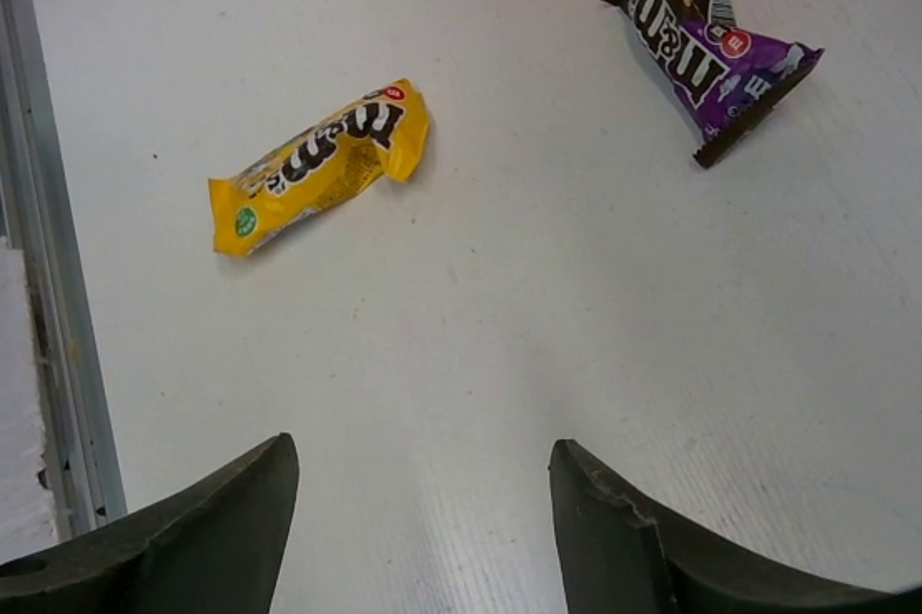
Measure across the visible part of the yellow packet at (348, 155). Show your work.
Physical size ≈ 12.6 cm
Edges: (214, 218), (428, 118)
Apparent size = √((428 - 214)² + (218 - 118)²) = 236 px
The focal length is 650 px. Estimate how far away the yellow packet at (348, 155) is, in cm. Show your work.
Distance from the camera = focal length × physical size / apparent size = 650 × 12.6 / 236 = 34.7 cm
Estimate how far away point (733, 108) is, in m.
0.278
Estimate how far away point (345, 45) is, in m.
0.374
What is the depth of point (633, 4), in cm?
30.5
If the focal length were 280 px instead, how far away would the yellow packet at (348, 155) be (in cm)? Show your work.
Distance from the camera = focal length × physical size / apparent size = 280 × 12.6 / 236 = 14.9 cm
